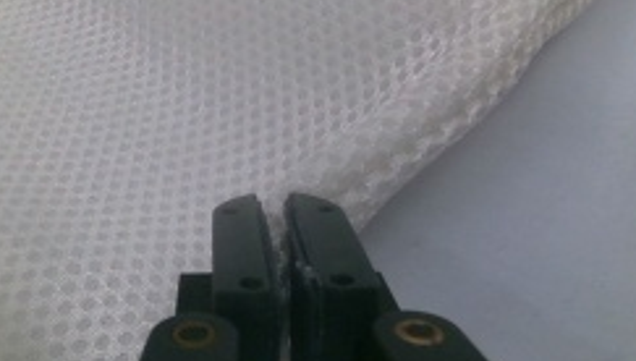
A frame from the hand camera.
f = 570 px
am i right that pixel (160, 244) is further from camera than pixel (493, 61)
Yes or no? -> no
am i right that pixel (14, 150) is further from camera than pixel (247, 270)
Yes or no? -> yes
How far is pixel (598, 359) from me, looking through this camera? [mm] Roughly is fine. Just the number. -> 117
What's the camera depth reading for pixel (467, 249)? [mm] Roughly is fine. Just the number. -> 128
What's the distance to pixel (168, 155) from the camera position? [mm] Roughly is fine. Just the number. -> 123
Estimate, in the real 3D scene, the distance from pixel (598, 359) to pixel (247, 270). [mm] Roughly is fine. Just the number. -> 77
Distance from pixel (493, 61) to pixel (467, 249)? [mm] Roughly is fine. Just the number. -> 41
